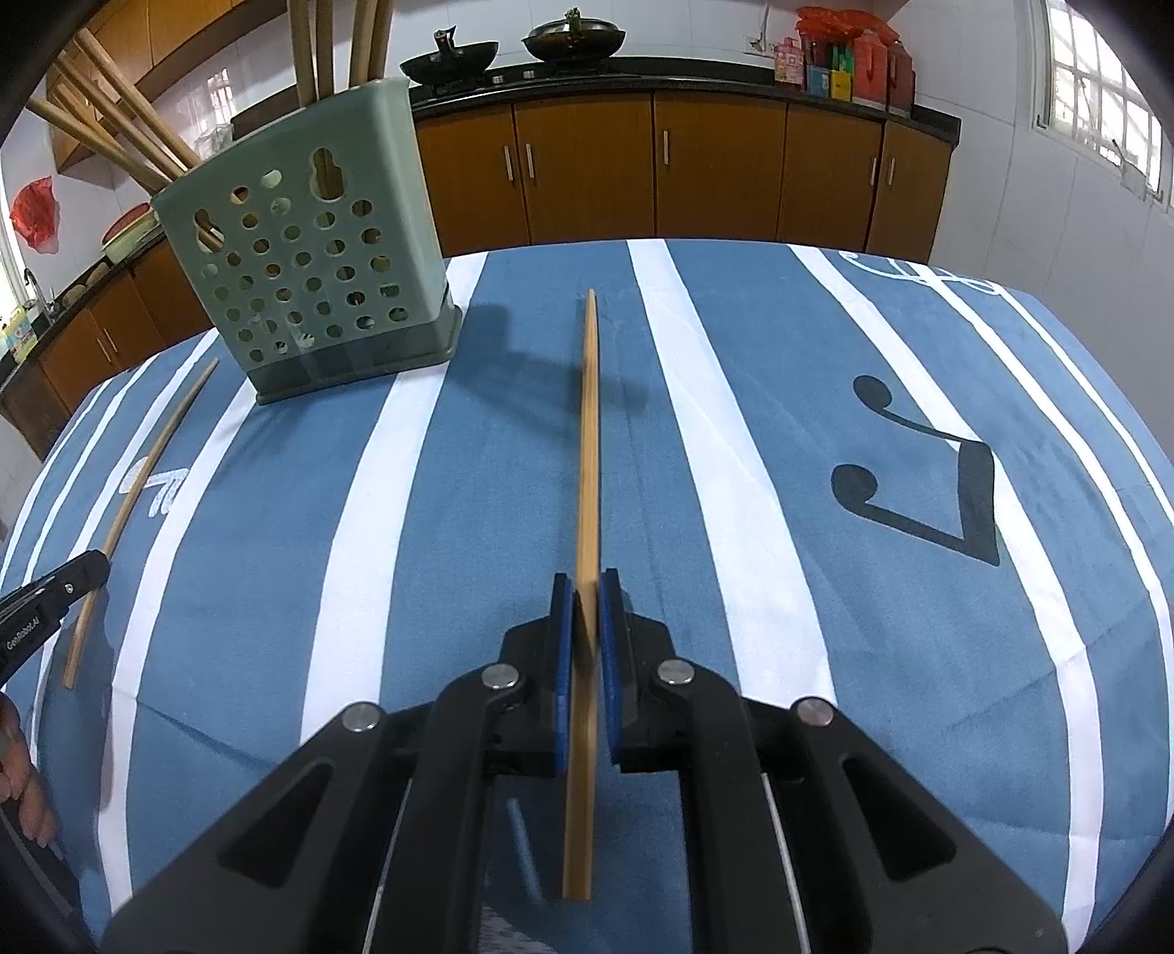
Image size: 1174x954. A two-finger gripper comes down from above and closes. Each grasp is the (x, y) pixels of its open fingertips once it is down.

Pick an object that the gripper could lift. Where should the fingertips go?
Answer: [[554, 436], [624, 432]]

